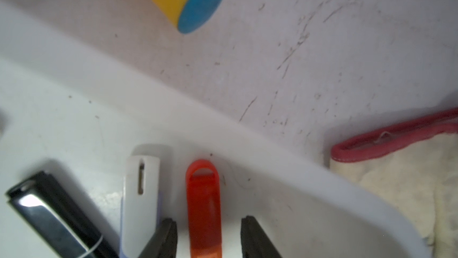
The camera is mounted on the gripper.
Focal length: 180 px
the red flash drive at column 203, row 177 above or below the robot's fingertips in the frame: above
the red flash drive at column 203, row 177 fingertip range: 26 mm
